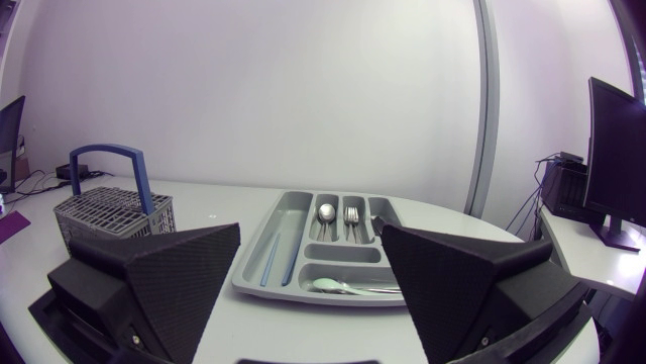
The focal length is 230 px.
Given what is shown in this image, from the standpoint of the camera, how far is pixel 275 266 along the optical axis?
369mm

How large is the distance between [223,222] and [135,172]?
0.958 ft

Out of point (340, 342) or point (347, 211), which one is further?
point (347, 211)

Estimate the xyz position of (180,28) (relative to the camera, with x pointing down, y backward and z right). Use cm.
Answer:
(-54.8, -65.2, -51.7)

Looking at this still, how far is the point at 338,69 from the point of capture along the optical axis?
2.368ft

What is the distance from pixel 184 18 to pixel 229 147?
0.56 metres

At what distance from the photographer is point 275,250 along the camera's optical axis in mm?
420

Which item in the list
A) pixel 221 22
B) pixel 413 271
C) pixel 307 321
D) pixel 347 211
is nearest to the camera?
pixel 413 271

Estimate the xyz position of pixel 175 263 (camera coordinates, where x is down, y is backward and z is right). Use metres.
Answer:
(0.026, -0.053, -0.039)

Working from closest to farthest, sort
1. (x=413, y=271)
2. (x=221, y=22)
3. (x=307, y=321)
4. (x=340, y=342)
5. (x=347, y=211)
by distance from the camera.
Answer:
(x=413, y=271) → (x=340, y=342) → (x=307, y=321) → (x=347, y=211) → (x=221, y=22)

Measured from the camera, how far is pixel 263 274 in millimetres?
341

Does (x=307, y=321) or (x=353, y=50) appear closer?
(x=307, y=321)

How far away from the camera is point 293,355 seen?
19.7 cm

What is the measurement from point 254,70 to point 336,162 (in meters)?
0.43

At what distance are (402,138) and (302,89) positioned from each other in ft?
1.29

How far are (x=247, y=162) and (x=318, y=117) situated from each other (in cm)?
29.2

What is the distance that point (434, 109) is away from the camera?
0.76 m

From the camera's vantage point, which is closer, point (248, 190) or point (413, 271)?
point (413, 271)

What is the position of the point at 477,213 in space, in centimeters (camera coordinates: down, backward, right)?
(13.9, -59.0, 52.6)

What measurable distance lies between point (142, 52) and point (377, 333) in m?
1.14

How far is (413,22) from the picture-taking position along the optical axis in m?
0.68

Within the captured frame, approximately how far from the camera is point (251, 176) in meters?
0.81

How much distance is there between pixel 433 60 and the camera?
0.72 metres
